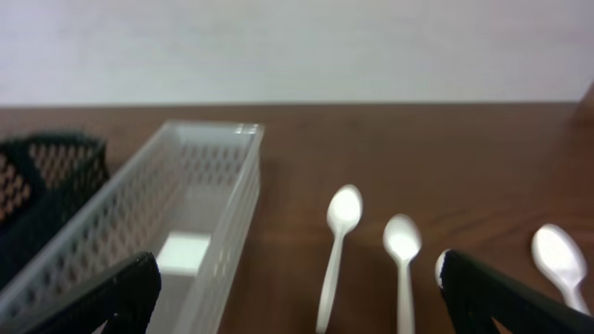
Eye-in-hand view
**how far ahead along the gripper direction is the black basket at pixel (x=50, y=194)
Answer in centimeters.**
15.8 centimeters

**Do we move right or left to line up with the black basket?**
left

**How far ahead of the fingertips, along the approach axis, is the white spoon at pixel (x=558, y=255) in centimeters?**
16.7 centimeters

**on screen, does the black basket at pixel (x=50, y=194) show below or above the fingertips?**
above

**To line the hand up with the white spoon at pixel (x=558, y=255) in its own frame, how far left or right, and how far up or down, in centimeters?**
26.6 centimeters right; 13.7 centimeters down

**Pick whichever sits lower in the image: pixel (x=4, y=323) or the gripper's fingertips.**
pixel (x=4, y=323)

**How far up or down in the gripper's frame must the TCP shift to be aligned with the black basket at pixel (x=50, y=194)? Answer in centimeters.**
6.3 centimeters down

